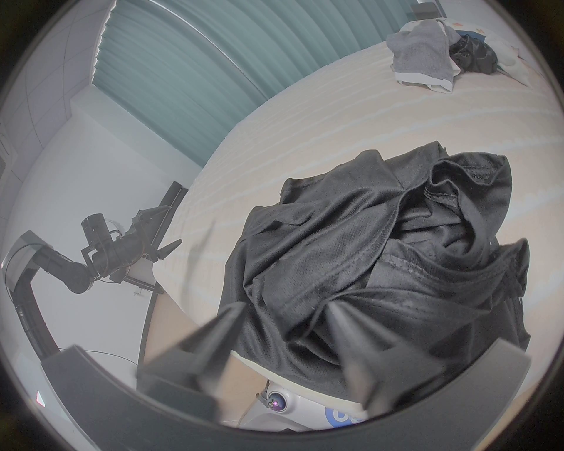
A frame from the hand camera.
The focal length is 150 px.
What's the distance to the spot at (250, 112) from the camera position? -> 56.7 inches.
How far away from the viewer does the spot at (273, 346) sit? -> 4.6 inches.
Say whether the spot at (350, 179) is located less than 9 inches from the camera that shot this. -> Yes.
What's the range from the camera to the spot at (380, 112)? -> 7.7 inches.
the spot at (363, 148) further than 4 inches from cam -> Yes.
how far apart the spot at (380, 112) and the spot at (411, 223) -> 8.9 inches.
